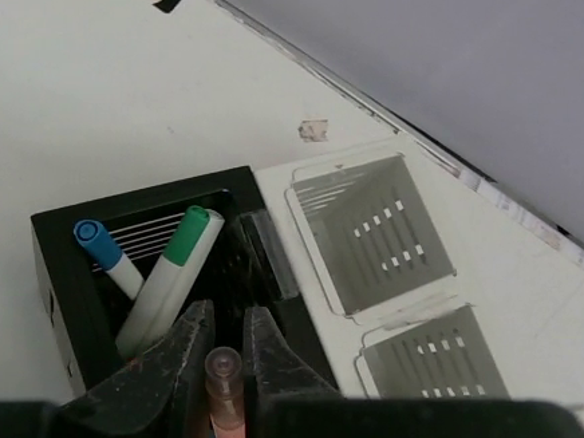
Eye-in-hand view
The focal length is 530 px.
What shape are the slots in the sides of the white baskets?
The slots are long, narrow and straight.

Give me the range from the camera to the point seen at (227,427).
0.132 m

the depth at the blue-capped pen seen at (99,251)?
0.221 m

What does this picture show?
A dark gripper holds a clear-ended, pen-like object near a black holder containing markers, with white slotted baskets beside it on a pale surface.

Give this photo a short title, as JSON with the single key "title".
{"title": "Robot Gripper Over a Marker Holder"}

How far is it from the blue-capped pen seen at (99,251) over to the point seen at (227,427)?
0.119 m

